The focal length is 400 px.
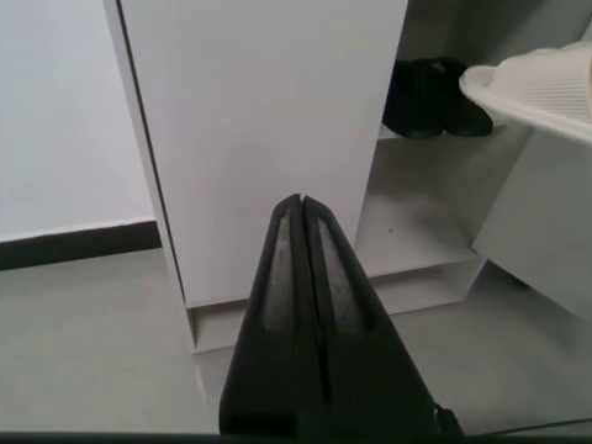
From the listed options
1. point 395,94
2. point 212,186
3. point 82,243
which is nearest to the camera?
point 212,186

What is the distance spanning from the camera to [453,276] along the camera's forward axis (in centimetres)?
87.9

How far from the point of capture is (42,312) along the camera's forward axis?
30.53 inches

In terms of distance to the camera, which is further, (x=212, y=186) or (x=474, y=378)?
(x=474, y=378)

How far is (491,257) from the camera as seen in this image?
762mm

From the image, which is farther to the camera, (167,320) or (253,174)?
(167,320)

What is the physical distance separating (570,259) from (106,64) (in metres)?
0.81

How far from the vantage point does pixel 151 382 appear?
2.307ft

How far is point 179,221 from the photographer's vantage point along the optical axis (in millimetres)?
564

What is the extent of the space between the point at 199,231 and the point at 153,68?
0.25m

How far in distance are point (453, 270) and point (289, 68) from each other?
61.4 centimetres

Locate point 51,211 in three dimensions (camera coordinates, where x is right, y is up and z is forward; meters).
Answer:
(-0.503, 0.022, 0.791)

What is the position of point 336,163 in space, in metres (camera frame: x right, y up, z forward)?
(0.055, 0.081, 0.562)

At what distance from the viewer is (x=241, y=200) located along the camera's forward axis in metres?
0.57

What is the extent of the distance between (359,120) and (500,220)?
371 mm

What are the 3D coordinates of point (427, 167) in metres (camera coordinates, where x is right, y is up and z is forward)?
(0.292, 0.122, 0.915)

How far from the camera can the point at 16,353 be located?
2.341 feet

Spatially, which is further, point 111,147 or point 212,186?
point 111,147

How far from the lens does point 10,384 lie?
67.3 centimetres

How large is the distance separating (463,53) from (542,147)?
23.7cm

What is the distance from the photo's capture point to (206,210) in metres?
0.56

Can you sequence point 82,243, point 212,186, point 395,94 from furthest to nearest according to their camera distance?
point 82,243 > point 395,94 > point 212,186

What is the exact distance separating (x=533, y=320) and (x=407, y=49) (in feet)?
2.08
